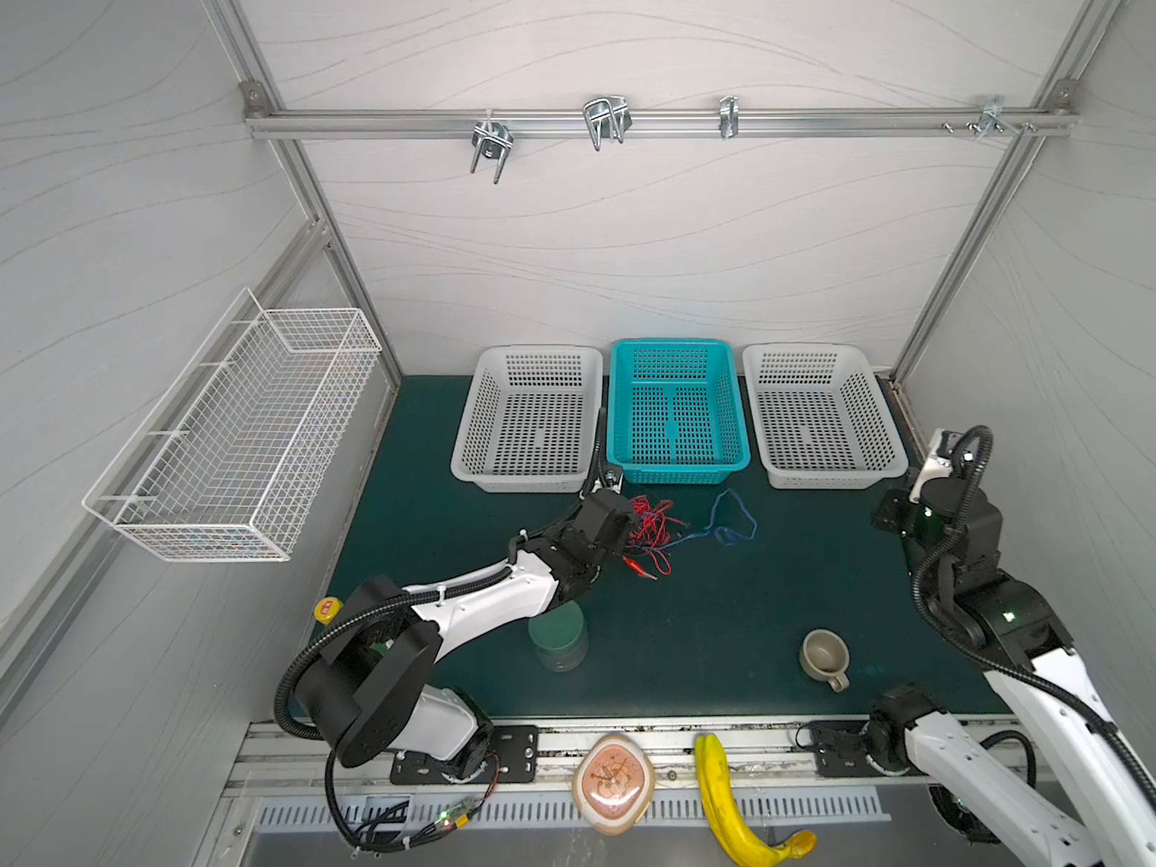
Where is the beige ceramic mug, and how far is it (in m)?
(825, 654), 0.841 m
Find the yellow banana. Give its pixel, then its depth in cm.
(714, 785), 67.9 cm
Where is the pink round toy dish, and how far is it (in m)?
(615, 784), 0.705 m
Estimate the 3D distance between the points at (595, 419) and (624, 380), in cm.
16.3
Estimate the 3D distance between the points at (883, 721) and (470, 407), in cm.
85.3
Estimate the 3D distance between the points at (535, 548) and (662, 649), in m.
0.336
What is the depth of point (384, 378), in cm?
124.5
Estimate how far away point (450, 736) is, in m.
0.613
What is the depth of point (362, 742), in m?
0.419
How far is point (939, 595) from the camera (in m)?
0.513
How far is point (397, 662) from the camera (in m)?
0.431
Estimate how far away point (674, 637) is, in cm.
87.0
